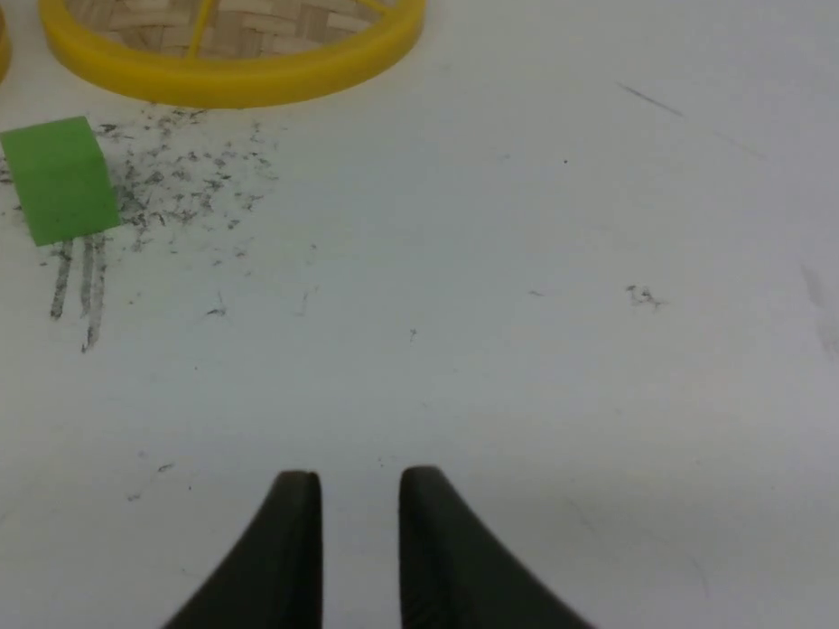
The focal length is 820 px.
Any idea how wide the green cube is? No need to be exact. 35 mm
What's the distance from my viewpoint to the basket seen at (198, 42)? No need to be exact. 411 mm
